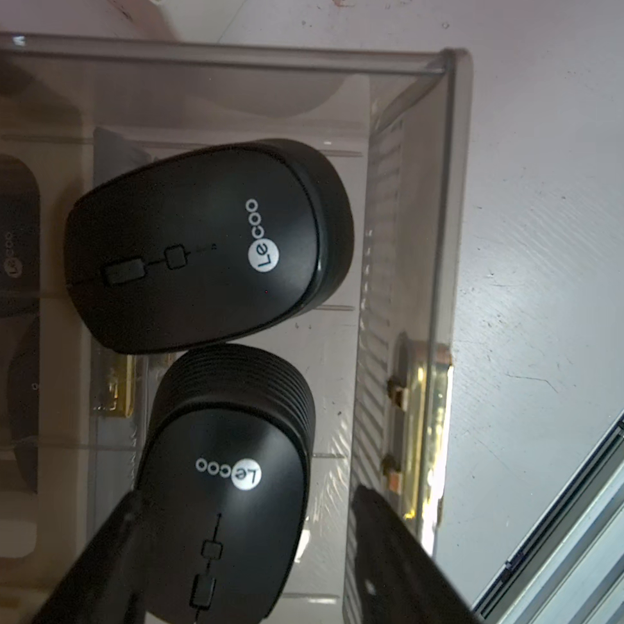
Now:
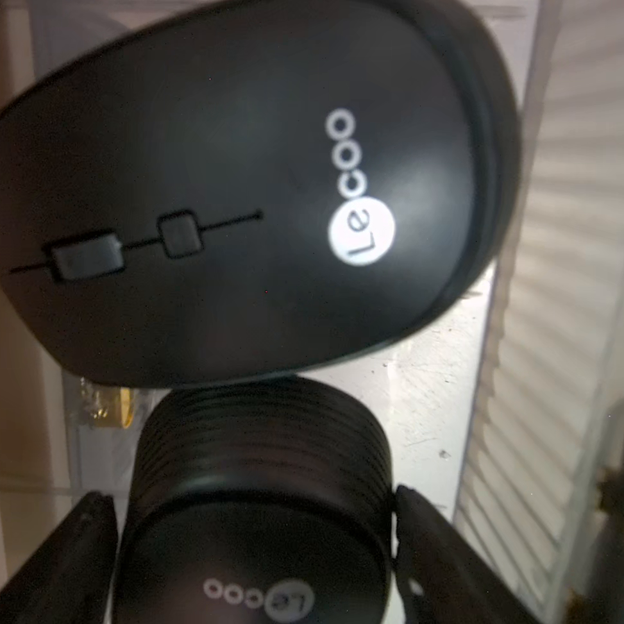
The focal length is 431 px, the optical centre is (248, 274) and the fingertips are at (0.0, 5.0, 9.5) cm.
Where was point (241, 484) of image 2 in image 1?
[218, 399]
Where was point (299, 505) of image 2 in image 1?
[253, 412]
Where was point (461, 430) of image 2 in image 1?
[350, 399]
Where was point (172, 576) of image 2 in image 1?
[178, 454]
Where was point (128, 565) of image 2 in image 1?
[153, 450]
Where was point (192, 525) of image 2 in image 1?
[191, 423]
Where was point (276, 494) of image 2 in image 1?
[239, 405]
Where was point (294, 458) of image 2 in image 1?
[249, 387]
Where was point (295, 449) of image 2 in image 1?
[250, 382]
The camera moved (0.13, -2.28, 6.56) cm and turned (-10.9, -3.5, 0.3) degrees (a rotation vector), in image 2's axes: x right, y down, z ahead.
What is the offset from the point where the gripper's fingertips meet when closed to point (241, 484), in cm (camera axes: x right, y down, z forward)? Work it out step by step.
In image 1: (218, 399)
Lens distortion: small
Without the rotation = (218, 399) rotated by (10.9, 3.5, -0.3) degrees = (245, 314)
Shift in y = 314 - 484 = -170 px
Pixels from centre = 314 - 274 = 40 px
Depth = (focal length × move down - pixels from centre × move ahead) / shift = (431 × (-2.28) - 40 × 6.56) / (-170) = (-982.68 - 262.4) / (-170) = -1245.08 / (-170) = 7.3 cm
Right of the camera ≈ -0.1 cm
Down from the camera ≈ 3.3 cm
Offset = (right, down, depth) - fingertips = (-0.1, 3.3, 7.3) - (0.0, 5.0, 9.5) = (-0.1, -1.7, -2.2) cm
Is that point where the fingertips would close? no
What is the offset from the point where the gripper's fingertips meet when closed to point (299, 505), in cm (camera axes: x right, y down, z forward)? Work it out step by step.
In image 1: (253, 412)
Lens distortion: small
Without the rotation = (253, 412) rotated by (10.9, 3.5, -0.3) degrees = (279, 326)
Shift in y = 326 - 505 = -179 px
Pixels from centre = 326 - 274 = 52 px
Depth = (focal length × move down - pixels from centre × move ahead) / shift = (431 × (-2.28) - 52 × 6.56) / (-179) = (-982.68 - 341.12) / (-179) = -1323.8 / (-179) = 7.4 cm
Right of the camera ≈ 0.9 cm
Down from the camera ≈ 3.7 cm
Offset = (right, down, depth) - fingertips = (0.9, 3.7, 7.4) - (0.0, 5.0, 9.5) = (0.9, -1.3, -2.1) cm
Is that point where the fingertips would close? no
